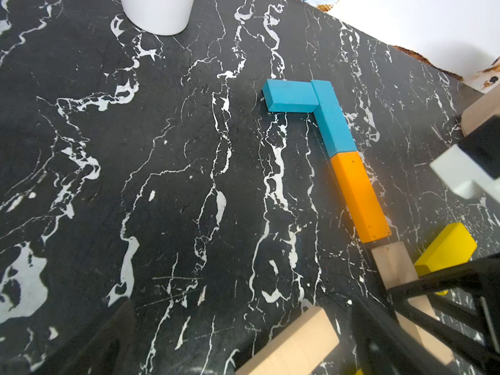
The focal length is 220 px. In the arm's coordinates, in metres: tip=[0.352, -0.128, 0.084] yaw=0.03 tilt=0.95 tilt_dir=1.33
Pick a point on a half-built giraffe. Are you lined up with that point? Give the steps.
Half-built giraffe: pixel (332, 124)
Going straight down, the gripper lands at: (207, 301)
Gap right in the image ≈ 0.122 m
Gap up in the image ≈ 0.158 m
Image right, in the arm's axes = (cos(yaw), sin(yaw)) = (cos(0.03), sin(0.03)) = (1.000, 0.030)
Image up, in the arm's axes = (-sin(yaw), cos(yaw)) = (-0.030, 1.000)
Move = gap right × image right + gap up × image up = 0.122 × (1.000, 0.030) + 0.158 × (-0.030, 1.000) = (0.117, 0.162) m
New position = tip + move = (0.352, -0.128) + (0.117, 0.162) = (0.469, 0.034) m
Length of the move = √(0.117² + 0.162²) = 0.200 m
Lined up (within 0.02 m)? 0.200 ≥ 0.02, so no
